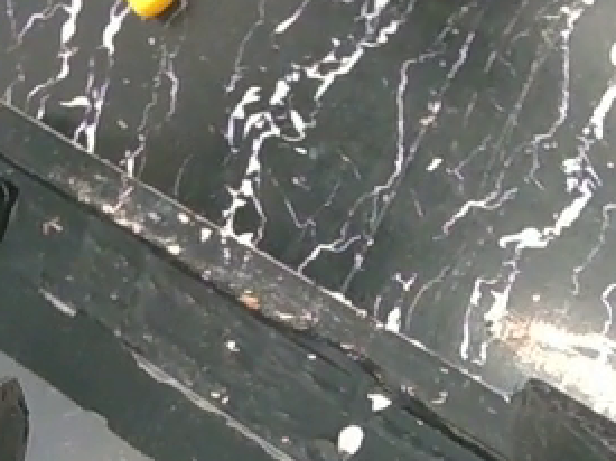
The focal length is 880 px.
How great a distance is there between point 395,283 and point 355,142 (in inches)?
3.16

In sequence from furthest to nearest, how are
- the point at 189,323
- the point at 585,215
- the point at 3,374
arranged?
the point at 3,374 > the point at 189,323 > the point at 585,215

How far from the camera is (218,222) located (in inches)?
20.61

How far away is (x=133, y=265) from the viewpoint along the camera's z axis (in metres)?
0.554

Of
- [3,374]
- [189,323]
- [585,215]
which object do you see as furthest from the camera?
[3,374]

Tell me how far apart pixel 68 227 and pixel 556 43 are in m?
0.322

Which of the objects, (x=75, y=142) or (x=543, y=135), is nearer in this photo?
(x=543, y=135)

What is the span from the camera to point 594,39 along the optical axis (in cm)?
43.5

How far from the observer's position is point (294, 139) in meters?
0.502

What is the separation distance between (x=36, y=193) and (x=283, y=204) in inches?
7.31

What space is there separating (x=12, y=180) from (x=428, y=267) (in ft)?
0.974

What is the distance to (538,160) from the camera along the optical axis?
448 millimetres

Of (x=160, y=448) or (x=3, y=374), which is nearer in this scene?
(x=160, y=448)

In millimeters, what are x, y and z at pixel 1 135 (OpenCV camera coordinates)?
(-209, -65, 594)

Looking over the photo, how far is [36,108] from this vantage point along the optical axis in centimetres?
57.7

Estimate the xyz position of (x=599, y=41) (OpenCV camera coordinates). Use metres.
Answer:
(0.140, -0.091, 0.434)

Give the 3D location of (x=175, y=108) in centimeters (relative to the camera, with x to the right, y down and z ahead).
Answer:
(-8.0, -7.3, 53.4)

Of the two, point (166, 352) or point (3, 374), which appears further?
point (3, 374)

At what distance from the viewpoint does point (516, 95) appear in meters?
0.451

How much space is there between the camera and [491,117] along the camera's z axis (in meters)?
0.456

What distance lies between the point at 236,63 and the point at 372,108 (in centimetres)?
8.9

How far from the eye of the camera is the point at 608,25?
1.418ft

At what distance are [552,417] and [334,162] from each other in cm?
37.2
